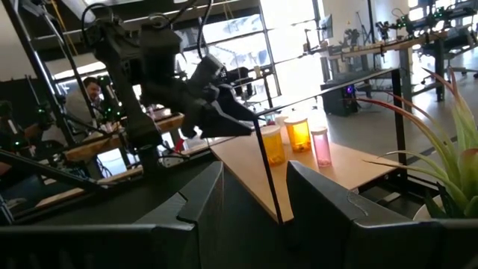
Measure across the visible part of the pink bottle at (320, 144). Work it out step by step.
Actual size ≈ 6.7 cm
Edge pixels: (318, 128), (323, 165)
Apparent size = sqrt((323 - 318)^2 + (165 - 128)^2) = 37 px
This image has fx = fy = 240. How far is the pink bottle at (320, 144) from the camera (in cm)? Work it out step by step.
Distance = focal length * actual size / apparent size = 240 * 6.7 / 37 = 43.5 cm
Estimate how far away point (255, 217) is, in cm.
40.9
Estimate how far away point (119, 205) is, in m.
0.56
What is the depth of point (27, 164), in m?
0.56
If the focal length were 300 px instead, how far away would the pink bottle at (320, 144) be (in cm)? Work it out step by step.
Distance = focal length * actual size / apparent size = 300 * 6.7 / 37 = 54.3 cm
